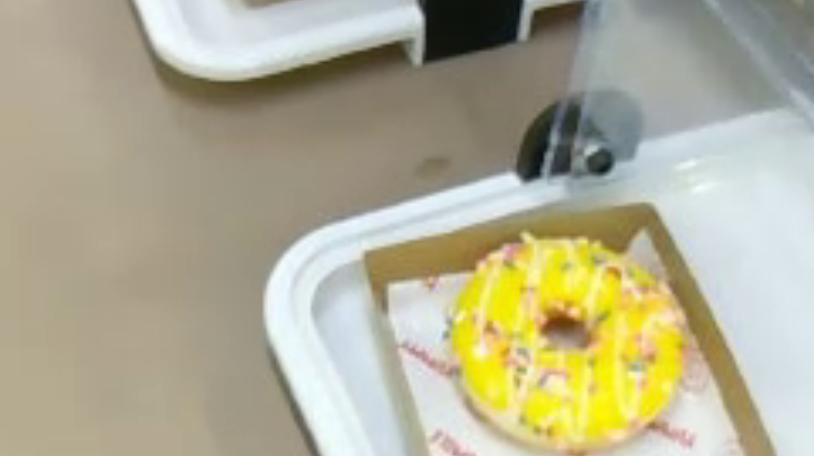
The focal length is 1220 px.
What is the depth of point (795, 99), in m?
0.36
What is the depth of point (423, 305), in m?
0.50
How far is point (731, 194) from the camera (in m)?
0.56
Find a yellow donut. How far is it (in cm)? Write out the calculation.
Location: (569, 339)
Edges: (465, 294), (670, 397)
Span in the image = sqrt((670 - 465)^2 + (397 - 294)^2) = 229 px
Physical span: about 9.0 cm
Depth = focal length * physical span / span in the image = 1220 * 9.0 / 229 = 47.9 cm
